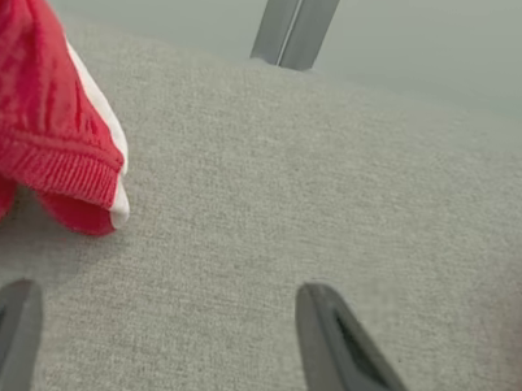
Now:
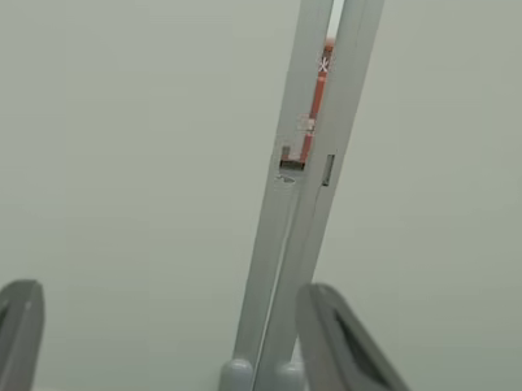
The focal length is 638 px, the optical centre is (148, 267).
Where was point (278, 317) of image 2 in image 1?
[307, 15]
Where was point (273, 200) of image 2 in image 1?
out of view
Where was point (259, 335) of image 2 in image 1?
[283, 31]
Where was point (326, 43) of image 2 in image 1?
out of view
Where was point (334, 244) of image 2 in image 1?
out of view
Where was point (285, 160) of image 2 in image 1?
out of view
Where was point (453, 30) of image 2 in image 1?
out of view
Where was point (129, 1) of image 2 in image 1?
out of view
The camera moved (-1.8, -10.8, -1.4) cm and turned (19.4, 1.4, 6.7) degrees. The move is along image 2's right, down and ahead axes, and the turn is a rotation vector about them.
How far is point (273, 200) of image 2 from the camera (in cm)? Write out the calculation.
Same point in image 1: out of view, so can't triangulate
Depth by eye: about 69.1 cm
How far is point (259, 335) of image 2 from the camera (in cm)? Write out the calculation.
Same point in image 1: (283, 31)
Lens distortion: small
Without the rotation = (283, 31) rotated by (-19.4, -1.4, -6.7) degrees = (244, 245)
Shift in y = 245 - 335 = -90 px
Pixels from centre = 245 - 267 = -22 px
Depth = (focal length * move down - pixels from centre * move ahead) / shift = (638 * (-10.8) - (-22) * (-1.4)) / (-90) = (-6890.4 - 30.8) / (-90) = -6921.2 / (-90) = 76.9 cm
